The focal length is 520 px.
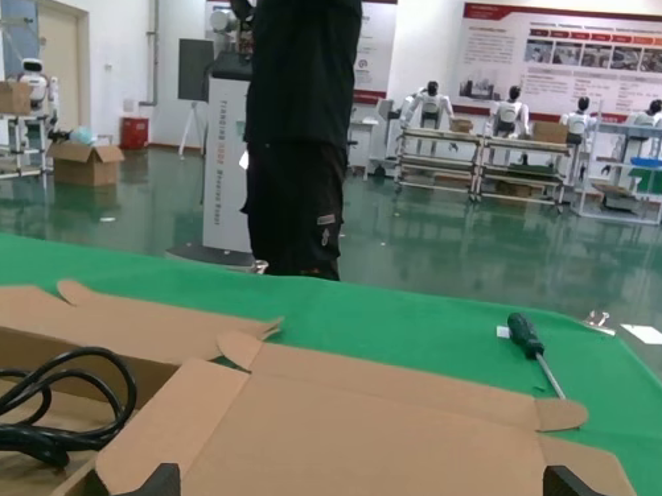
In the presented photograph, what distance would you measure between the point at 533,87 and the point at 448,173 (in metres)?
1.472

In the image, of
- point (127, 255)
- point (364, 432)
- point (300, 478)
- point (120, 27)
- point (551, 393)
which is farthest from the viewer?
point (120, 27)

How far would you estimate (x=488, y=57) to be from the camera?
20.709ft

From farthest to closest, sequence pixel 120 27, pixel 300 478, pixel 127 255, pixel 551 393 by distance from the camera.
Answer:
pixel 120 27
pixel 127 255
pixel 551 393
pixel 300 478

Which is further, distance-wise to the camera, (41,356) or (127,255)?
(127,255)

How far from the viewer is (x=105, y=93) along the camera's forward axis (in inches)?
253.08

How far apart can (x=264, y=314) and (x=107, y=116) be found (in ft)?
21.900

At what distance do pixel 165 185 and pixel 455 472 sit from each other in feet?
17.415

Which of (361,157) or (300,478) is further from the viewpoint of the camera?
(361,157)

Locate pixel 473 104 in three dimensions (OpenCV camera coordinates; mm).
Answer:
(1752, -1762, 6432)

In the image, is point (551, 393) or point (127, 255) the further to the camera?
point (127, 255)

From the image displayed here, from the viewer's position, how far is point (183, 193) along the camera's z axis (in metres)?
5.036

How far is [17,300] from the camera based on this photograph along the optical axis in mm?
552

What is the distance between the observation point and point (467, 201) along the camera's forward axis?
6.022 meters

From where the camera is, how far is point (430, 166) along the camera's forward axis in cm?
623.0

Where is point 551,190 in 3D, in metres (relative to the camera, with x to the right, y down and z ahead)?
(2.581, -0.672, 6.103)

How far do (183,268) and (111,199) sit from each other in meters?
4.131

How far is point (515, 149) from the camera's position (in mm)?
5967

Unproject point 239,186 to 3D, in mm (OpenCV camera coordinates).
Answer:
(-445, -299, 2532)

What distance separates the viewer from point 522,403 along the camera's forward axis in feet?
1.391

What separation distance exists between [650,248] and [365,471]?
5.316 m

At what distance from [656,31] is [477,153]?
2.475 meters

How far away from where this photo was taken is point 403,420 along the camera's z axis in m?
0.387
